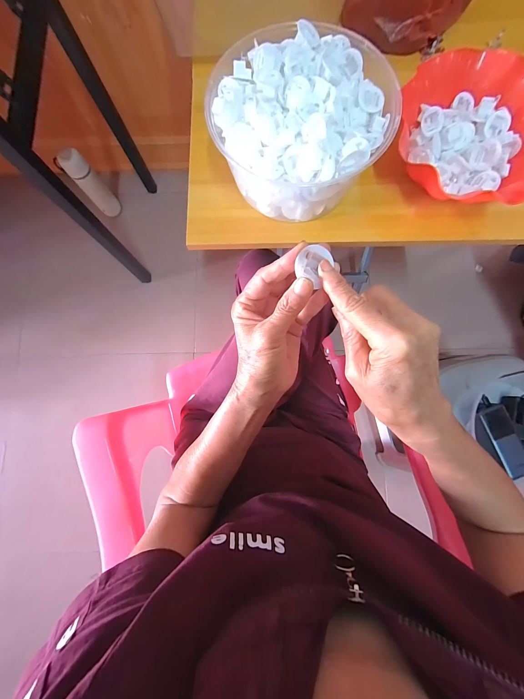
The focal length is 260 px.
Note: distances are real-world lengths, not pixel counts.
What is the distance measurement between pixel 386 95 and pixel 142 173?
854mm

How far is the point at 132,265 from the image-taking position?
809 mm

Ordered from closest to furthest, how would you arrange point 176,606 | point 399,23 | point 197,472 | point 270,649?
point 270,649
point 176,606
point 197,472
point 399,23

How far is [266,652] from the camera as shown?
135mm

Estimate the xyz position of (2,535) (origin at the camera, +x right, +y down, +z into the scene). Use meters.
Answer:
(-1.124, 0.803, 1.130)

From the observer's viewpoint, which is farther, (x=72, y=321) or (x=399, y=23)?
(x=72, y=321)

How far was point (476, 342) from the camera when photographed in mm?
901

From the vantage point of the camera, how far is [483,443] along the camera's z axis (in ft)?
1.622

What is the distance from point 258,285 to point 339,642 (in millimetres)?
245

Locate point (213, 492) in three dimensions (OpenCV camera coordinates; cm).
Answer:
(-5.6, 16.5, 30.2)

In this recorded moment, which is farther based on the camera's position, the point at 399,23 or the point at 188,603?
the point at 399,23

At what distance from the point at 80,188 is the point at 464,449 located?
45.35 inches

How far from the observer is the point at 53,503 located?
122.3 cm

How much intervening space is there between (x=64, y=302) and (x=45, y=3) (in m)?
0.821

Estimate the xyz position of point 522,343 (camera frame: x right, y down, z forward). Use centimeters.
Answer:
(91.2, -2.2, 91.6)

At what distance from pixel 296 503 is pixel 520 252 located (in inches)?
40.41

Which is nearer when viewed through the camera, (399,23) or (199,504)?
(199,504)

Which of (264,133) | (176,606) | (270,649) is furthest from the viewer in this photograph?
(264,133)

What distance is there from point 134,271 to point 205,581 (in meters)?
0.862

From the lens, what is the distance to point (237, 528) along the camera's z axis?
0.223 m

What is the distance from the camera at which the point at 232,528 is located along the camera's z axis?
8.71 inches

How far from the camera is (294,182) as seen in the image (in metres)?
0.323

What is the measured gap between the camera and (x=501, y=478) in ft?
0.843
